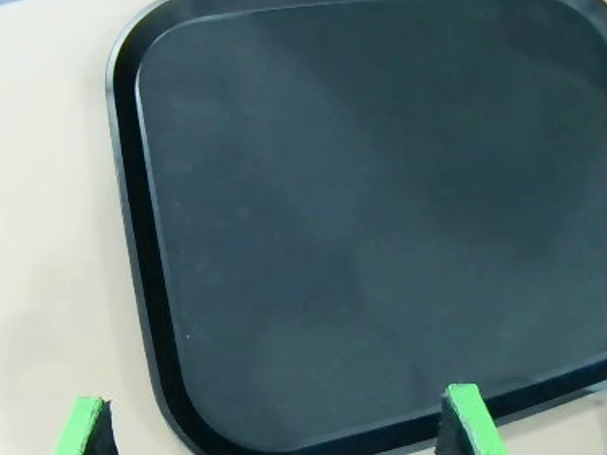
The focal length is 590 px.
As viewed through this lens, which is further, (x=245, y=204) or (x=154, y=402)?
(x=245, y=204)

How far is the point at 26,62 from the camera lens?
0.301 metres

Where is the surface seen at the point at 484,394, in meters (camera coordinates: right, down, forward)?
(0.096, 0.087, 0.290)

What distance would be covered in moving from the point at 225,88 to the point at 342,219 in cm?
9.5

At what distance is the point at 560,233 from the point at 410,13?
0.159 metres

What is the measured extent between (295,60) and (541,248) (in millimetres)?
175

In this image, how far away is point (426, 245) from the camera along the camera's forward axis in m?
0.305

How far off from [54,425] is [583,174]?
1.082 feet

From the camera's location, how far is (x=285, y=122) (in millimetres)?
310

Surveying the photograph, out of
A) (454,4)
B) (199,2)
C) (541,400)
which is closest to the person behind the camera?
(541,400)

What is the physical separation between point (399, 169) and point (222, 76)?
4.26 inches

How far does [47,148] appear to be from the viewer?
29.1 centimetres

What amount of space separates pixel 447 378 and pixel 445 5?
22.5 centimetres

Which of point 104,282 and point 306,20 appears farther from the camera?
point 306,20

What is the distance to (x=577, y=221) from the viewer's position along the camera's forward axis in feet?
1.061

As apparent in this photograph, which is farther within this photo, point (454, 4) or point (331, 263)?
point (454, 4)

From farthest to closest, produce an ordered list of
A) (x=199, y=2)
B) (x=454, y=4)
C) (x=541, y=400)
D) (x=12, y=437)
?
(x=454, y=4), (x=199, y=2), (x=541, y=400), (x=12, y=437)

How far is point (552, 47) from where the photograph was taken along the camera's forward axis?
35.3 cm

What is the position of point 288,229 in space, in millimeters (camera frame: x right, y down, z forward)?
(-7, 1, 296)

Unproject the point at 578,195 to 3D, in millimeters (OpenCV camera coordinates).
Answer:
(166, -20, 328)

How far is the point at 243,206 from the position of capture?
0.296 m

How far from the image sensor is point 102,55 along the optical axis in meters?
0.308

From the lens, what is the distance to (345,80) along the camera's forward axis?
322 millimetres
